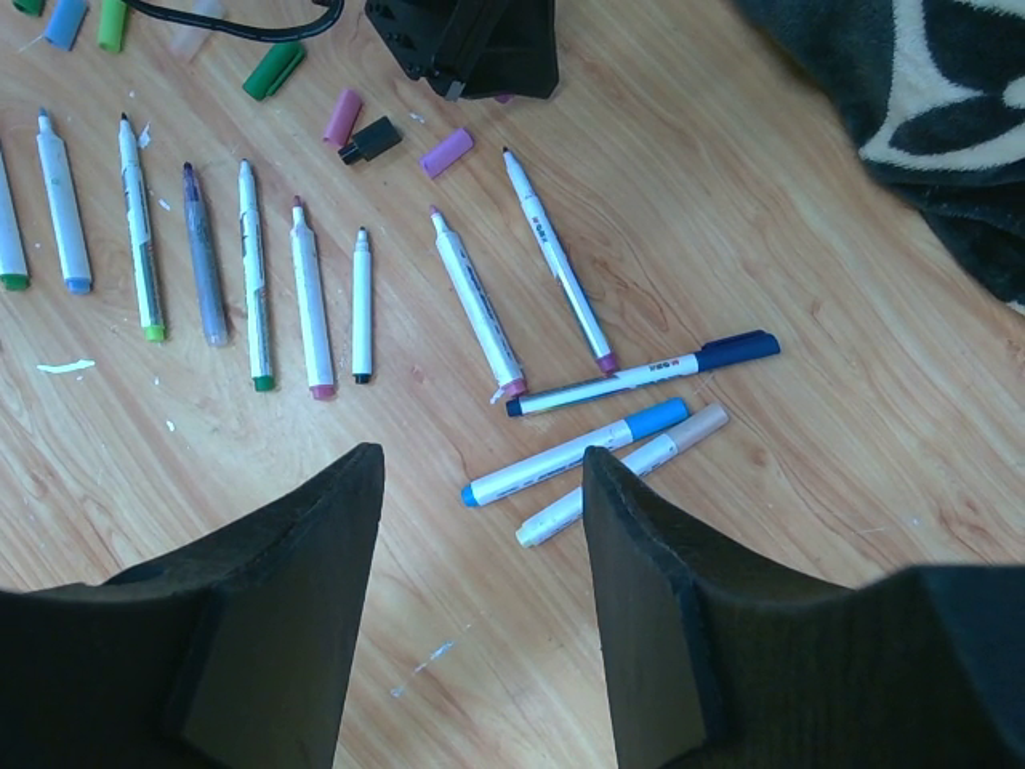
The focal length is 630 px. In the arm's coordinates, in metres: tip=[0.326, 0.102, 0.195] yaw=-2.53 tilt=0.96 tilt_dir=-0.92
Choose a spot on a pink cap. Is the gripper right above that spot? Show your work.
Pink cap: pixel (343, 119)
Spot straight below the gripper: (510, 450)
Offset right in the picture ≈ -0.093 m
Offset up in the picture ≈ 0.180 m
Picture right, in the arm's axes = (cos(yaw), sin(yaw)) = (cos(-2.53), sin(-2.53)) = (-0.819, -0.574)
Picture up, in the arm's axes = (-sin(yaw), cos(yaw)) = (0.574, -0.819)
Move = offset right × picture right + offset up × picture up = -0.093 × (-0.819, -0.574) + 0.180 × (0.574, -0.819) = (0.179, -0.094) m
Goal = tip + move = (0.326, 0.102) + (0.179, -0.094) = (0.505, 0.008) m
Length of the move = √(0.179² + (-0.094)²) = 0.202 m
Lined up (within 0.02 m)? 0.202 ≥ 0.02, so no
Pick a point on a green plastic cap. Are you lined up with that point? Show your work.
Green plastic cap: pixel (282, 56)
Spot straight below the gripper: (510, 450)
Offset right in the picture ≈ -0.129 m
Offset up in the picture ≈ 0.217 m
Picture right, in the arm's axes = (cos(yaw), sin(yaw)) = (cos(-2.53), sin(-2.53)) = (-0.819, -0.574)
Picture up, in the arm's axes = (-sin(yaw), cos(yaw)) = (0.574, -0.819)
Move = offset right × picture right + offset up × picture up = -0.129 × (-0.819, -0.574) + 0.217 × (0.574, -0.819) = (0.230, -0.104) m
Goal = tip + move = (0.326, 0.102) + (0.230, -0.104) = (0.556, -0.002) m
Length of the move = √(0.230² + (-0.104)²) = 0.252 m
Lined up (within 0.02 m)? 0.252 ≥ 0.02, so no
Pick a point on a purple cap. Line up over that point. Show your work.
Purple cap: pixel (457, 144)
Spot straight below the gripper: (510, 450)
Offset right in the picture ≈ -0.030 m
Offset up in the picture ≈ 0.163 m
Picture right, in the arm's axes = (cos(yaw), sin(yaw)) = (cos(-2.53), sin(-2.53)) = (-0.819, -0.574)
Picture up, in the arm's axes = (-sin(yaw), cos(yaw)) = (0.574, -0.819)
Move = offset right × picture right + offset up × picture up = -0.030 × (-0.819, -0.574) + 0.163 × (0.574, -0.819) = (0.118, -0.116) m
Goal = tip + move = (0.326, 0.102) + (0.118, -0.116) = (0.444, -0.014) m
Length of the move = √(0.118² + (-0.116)²) = 0.165 m
Lined up before moving (within 0.02 m)? 0.165 ≥ 0.02, so no
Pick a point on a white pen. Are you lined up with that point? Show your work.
White pen: pixel (58, 180)
Spot straight below the gripper: (510, 450)
Offset right in the picture ≈ -0.258 m
Offset up in the picture ≈ 0.150 m
Picture right, in the arm's axes = (cos(yaw), sin(yaw)) = (cos(-2.53), sin(-2.53)) = (-0.819, -0.574)
Picture up, in the arm's axes = (-sin(yaw), cos(yaw)) = (0.574, -0.819)
Move = offset right × picture right + offset up × picture up = -0.258 × (-0.819, -0.574) + 0.150 × (0.574, -0.819) = (0.297, 0.025) m
Goal = tip + move = (0.326, 0.102) + (0.297, 0.025) = (0.623, 0.127) m
Length of the move = √(0.297² + 0.025²) = 0.298 m
Lined up (within 0.02 m)? 0.298 ≥ 0.02, so no
